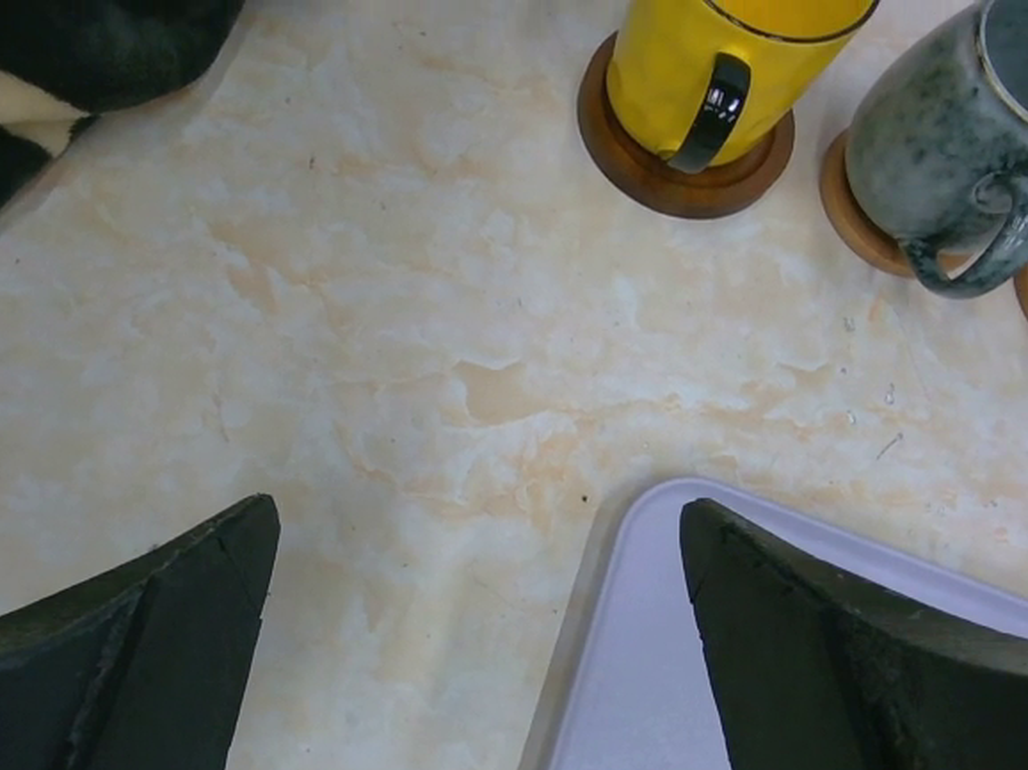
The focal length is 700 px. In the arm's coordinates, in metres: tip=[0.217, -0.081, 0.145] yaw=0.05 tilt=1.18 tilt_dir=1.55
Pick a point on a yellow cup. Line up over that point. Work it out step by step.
Yellow cup: pixel (698, 73)
Spot straight below the gripper: (427, 574)
Gap right in the image ≈ 0.093 m
Gap up in the image ≈ 0.186 m
Image right, in the arm's axes = (cos(yaw), sin(yaw)) = (cos(0.05), sin(0.05)) = (0.999, 0.050)
Image up, in the arm's axes = (-sin(yaw), cos(yaw)) = (-0.050, 0.999)
Move = gap right · image right + gap up · image up = 0.093 · (0.999, 0.050) + 0.186 · (-0.050, 0.999) = (0.084, 0.190) m
Goal = tip + move = (0.217, -0.081) + (0.084, 0.190) = (0.301, 0.109) m
Length of the move = √(0.084² + 0.190²) = 0.208 m
Lined up to begin with (within 0.02 m)? 0.208 ≥ 0.02, so no
